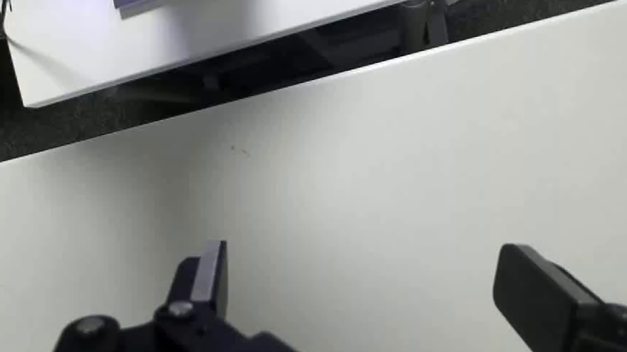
distance from the surface at (313, 152) to the flat white worktop located at (422, 158) = 8.7 cm
Distance (the surface at (98, 182), the surface at (508, 70)) = 36.5 cm
depth to the surface at (98, 182) = 45.6 cm
the flat white worktop located at (422, 158) distance from lens = 40.1 cm
camera-to-surface at (583, 280) distance = 38.8 cm
camera depth of the surface at (141, 345) = 10.7 cm
